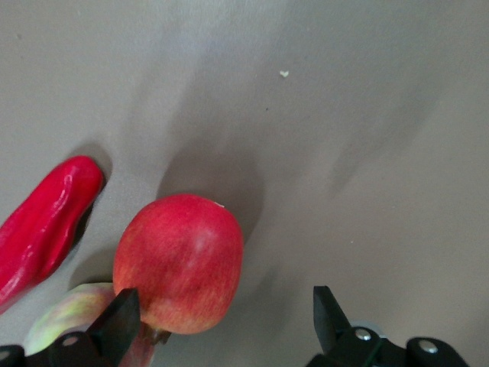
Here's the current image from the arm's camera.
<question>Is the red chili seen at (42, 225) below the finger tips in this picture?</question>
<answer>no</answer>
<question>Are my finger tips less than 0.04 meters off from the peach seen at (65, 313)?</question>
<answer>no</answer>
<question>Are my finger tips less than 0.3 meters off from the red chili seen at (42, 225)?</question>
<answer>yes</answer>
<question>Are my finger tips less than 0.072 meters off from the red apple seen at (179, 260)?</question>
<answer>yes</answer>
